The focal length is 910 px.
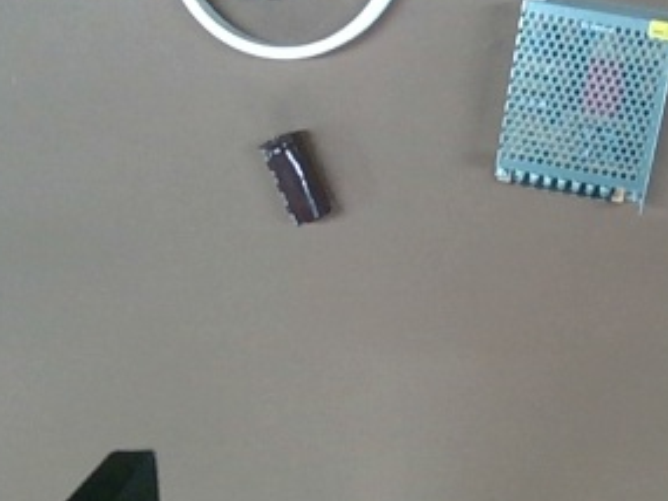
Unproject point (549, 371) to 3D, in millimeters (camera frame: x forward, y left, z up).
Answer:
(650, -156, -87)

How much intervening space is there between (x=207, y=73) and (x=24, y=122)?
14.5 centimetres

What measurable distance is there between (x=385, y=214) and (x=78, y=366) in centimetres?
27.2

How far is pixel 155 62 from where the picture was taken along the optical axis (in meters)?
0.656

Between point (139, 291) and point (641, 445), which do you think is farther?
point (139, 291)

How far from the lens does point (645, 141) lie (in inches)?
21.66

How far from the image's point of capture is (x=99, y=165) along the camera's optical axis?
69.0cm

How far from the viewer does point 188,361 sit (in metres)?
0.719

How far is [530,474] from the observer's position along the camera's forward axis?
26.66 inches

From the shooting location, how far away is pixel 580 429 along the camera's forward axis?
25.88 inches

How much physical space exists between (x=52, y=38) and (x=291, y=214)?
0.210 m

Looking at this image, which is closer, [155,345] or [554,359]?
[554,359]

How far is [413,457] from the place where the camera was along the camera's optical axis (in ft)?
2.286

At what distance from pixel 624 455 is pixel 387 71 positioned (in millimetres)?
326

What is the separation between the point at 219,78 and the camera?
2.124 feet

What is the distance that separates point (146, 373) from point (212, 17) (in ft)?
0.916

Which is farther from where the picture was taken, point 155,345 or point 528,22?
point 155,345

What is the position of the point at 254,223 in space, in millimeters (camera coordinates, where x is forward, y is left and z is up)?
(673, 55, 20)

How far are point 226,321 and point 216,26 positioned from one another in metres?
0.219

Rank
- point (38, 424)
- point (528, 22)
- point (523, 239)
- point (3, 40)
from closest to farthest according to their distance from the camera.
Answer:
point (528, 22) → point (523, 239) → point (3, 40) → point (38, 424)

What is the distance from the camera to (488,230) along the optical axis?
631 millimetres

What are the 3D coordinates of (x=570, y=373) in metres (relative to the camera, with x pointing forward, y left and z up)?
(0.646, -0.170, -0.089)

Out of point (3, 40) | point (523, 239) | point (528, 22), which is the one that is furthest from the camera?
point (3, 40)
